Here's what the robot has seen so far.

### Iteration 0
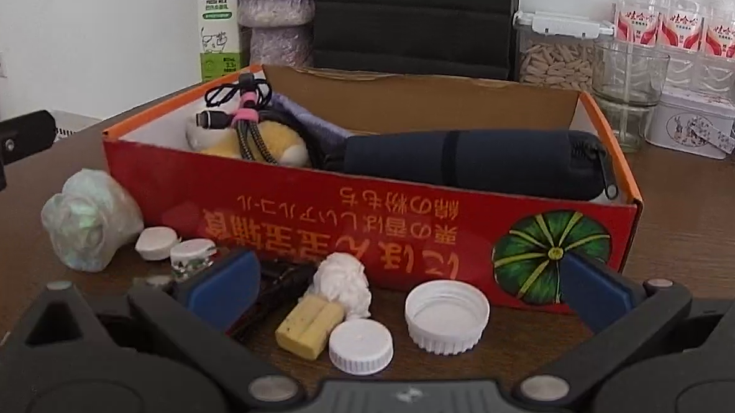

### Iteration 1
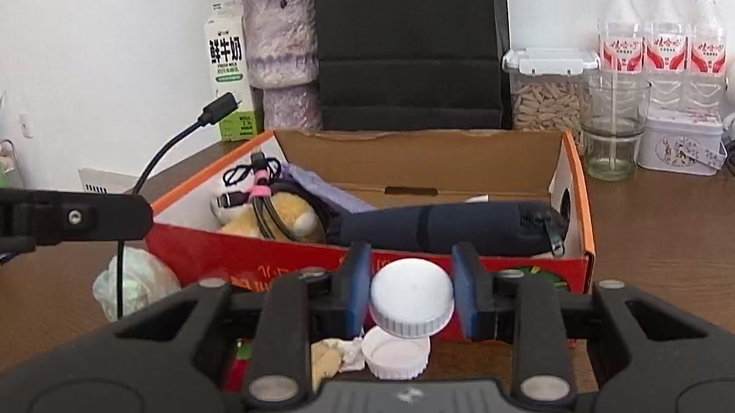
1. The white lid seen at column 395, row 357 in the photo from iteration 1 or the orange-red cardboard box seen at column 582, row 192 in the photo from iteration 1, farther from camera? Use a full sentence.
Measured from the camera, the farther of the white lid seen at column 395, row 357 in the photo from iteration 1 and the orange-red cardboard box seen at column 582, row 192 in the photo from iteration 1 is the orange-red cardboard box.
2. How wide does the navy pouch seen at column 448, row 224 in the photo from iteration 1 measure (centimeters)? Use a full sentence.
The estimated width of the navy pouch seen at column 448, row 224 in the photo from iteration 1 is 2.8 centimeters.
